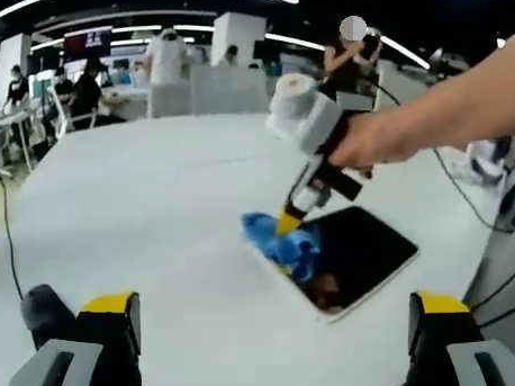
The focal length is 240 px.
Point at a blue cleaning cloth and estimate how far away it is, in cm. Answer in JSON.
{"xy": [294, 251], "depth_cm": 28.9}
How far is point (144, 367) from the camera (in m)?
0.151
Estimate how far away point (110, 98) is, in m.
2.104
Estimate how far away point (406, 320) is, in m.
0.219
